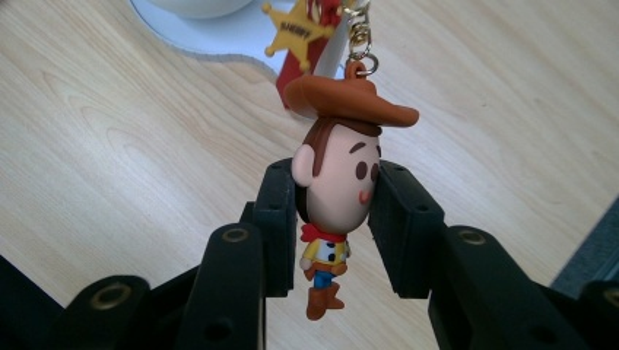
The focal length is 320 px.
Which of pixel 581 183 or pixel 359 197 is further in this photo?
pixel 581 183

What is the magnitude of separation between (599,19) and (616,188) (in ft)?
0.551

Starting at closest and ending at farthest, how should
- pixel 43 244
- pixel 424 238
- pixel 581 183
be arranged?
1. pixel 424 238
2. pixel 43 244
3. pixel 581 183

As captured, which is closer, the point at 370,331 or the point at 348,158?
the point at 348,158

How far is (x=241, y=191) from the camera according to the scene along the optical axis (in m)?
0.284

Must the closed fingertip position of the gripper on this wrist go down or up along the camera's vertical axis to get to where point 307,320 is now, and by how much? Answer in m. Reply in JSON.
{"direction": "down", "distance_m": 0.123}

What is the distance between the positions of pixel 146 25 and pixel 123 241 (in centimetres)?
18.9

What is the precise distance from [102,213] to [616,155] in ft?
1.590

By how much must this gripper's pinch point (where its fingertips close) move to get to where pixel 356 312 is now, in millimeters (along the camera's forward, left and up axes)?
(172, -34, -118)

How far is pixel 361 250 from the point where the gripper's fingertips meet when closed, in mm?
190

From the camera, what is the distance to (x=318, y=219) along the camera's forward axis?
0.309 ft

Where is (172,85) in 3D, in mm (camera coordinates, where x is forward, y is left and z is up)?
(286, 123, 81)

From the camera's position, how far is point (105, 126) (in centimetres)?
28.0

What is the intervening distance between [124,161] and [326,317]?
8.92 inches

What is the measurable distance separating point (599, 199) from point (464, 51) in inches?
7.59

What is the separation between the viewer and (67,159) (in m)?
0.277

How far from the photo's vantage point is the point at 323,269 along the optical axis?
9.5 cm

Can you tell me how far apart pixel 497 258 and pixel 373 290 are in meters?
0.240

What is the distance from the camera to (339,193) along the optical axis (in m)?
0.092

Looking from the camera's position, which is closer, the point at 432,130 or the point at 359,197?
the point at 359,197

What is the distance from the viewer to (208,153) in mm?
284

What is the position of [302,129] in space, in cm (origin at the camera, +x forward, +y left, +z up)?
(29.0, 0.5, 4.2)

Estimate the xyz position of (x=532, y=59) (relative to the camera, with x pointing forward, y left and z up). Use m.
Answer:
(0.307, -0.218, 0.113)

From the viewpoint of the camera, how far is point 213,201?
282mm

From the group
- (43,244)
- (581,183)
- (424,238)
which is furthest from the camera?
(581,183)

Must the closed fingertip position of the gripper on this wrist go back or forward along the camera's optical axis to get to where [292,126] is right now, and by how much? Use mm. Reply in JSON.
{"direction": "forward", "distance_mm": 177}

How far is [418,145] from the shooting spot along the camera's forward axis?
0.971 ft
